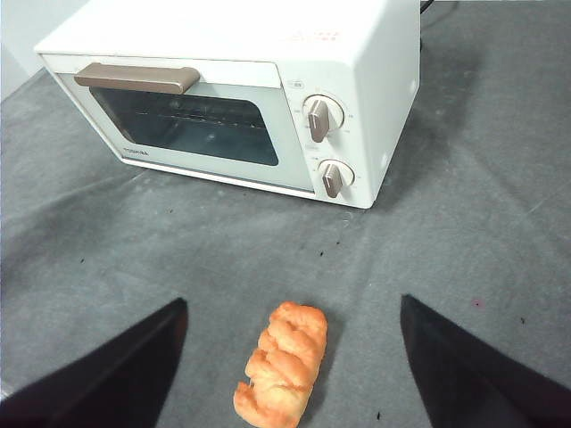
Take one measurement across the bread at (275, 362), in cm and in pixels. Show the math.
Physical span ≈ 5.7 cm
Opposite edges: (253, 353), (316, 380)
Span in pixels = √((316 - 253)² + (380 - 353)²) = 69 px
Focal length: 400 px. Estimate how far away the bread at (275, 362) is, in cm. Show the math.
Depth = focal length × physical span / span in pixels = 400 × 5.7 / 69 = 33.0 cm
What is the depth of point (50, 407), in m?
0.07
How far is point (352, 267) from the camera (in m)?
0.41
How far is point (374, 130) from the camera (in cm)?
36.1
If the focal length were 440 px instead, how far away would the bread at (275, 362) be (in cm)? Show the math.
Depth = focal length × physical span / span in pixels = 440 × 5.7 / 69 = 36.3 cm
